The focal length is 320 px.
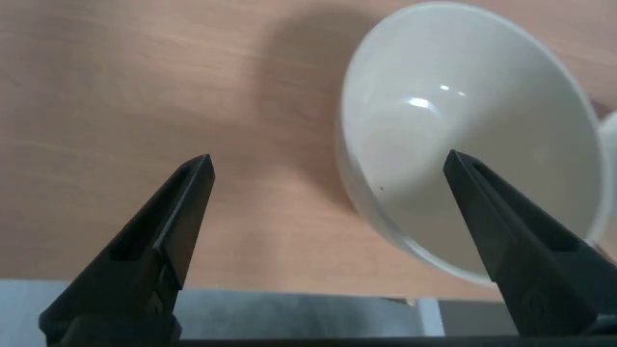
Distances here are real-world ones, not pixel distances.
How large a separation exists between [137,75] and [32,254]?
11.8cm

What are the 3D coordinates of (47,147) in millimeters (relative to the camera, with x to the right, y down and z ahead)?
(-150, -17, 179)

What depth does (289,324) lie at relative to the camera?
869 mm

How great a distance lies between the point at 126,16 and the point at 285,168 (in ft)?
0.473

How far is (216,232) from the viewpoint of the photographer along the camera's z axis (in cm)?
19.0

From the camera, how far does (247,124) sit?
0.209 meters

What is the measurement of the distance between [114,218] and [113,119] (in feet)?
0.199

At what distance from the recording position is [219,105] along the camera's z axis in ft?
0.680

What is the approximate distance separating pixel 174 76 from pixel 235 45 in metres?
0.047

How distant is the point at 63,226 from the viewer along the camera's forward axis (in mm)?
174

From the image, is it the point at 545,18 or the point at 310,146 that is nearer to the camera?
the point at 310,146

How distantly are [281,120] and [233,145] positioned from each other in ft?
0.119

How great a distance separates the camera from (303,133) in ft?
0.708

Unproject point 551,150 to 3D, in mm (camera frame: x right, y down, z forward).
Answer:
(145, -16, 186)

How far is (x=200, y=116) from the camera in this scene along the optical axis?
20.3 centimetres

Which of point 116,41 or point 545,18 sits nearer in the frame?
point 116,41

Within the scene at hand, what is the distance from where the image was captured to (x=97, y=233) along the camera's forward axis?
177 millimetres

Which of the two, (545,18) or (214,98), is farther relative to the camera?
(545,18)

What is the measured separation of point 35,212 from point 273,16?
19.4 cm

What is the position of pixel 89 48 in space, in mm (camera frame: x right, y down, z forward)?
(-137, -81, 195)

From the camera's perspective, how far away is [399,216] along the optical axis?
0.199 metres
